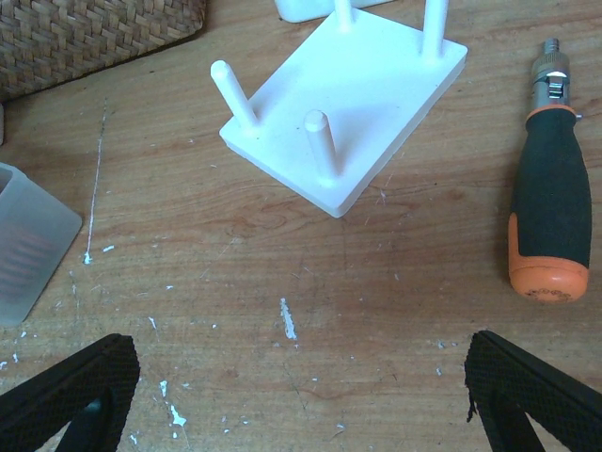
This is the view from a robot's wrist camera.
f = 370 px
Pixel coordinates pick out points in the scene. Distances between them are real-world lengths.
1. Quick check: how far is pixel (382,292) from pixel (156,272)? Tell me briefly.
Roughly 16.1 cm in a straight line.
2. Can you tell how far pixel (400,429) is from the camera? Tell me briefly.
Around 19.3 cm.
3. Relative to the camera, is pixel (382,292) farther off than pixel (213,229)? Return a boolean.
false
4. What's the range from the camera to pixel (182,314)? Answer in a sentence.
Pixel (182,314) sits about 24.9 cm away.
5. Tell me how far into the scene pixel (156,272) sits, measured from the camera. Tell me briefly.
Somewhere near 26.7 cm.
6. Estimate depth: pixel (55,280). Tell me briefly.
About 28.5 cm from the camera.
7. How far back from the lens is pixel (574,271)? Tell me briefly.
Looks like 17.2 cm.
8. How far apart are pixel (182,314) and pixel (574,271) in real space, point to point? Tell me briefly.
22.7 cm
